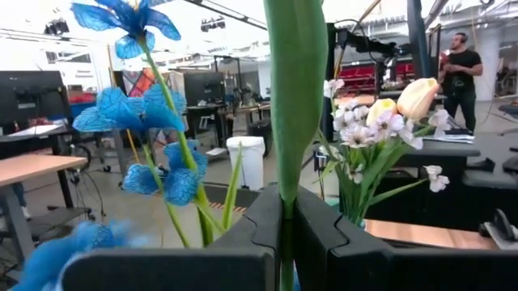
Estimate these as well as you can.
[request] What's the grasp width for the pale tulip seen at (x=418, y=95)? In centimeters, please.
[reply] 3.1
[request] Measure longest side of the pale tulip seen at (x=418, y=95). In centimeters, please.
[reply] 4.8
